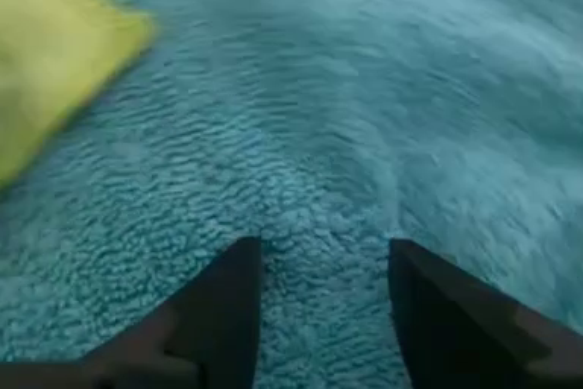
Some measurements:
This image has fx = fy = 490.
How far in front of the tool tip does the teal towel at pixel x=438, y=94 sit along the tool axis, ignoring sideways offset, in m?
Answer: 0.027
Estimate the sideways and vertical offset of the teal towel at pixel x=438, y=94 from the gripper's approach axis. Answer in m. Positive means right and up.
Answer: (0.027, 0.034)
